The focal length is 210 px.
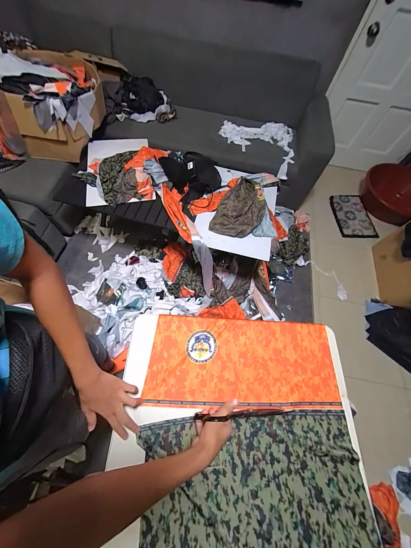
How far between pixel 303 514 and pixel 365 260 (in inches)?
67.45

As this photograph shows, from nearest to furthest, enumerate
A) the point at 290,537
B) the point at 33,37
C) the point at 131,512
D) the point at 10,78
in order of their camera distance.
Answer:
the point at 131,512
the point at 290,537
the point at 10,78
the point at 33,37

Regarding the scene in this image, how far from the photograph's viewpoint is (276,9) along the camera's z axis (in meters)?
1.44

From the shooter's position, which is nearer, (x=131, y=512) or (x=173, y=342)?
(x=131, y=512)

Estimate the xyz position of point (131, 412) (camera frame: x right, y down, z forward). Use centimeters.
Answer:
(-17.6, 33.3, 49.5)

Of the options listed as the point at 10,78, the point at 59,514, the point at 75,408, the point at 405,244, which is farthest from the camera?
the point at 405,244

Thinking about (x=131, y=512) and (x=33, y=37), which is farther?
(x=33, y=37)

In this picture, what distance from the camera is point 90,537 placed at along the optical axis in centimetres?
24.9

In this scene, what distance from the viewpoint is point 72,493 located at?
273mm

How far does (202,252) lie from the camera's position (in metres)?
1.12

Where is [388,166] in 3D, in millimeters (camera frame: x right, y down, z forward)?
(1704, -999, 1927)

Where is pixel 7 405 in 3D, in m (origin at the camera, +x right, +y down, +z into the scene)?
(-0.278, 0.185, 0.291)

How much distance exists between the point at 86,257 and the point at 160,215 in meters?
0.71

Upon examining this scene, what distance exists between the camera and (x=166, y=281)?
1.38m

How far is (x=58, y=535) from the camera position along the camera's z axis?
0.24 m

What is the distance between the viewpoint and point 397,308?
148.3 cm

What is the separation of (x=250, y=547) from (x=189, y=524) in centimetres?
13.2

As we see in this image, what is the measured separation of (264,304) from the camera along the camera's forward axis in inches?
52.83

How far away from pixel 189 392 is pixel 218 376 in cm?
8.5

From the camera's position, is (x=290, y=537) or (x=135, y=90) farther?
(x=135, y=90)

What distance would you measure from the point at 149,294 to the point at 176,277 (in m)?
0.20

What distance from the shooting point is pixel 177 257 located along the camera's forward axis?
4.625 feet

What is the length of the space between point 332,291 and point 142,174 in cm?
150.7
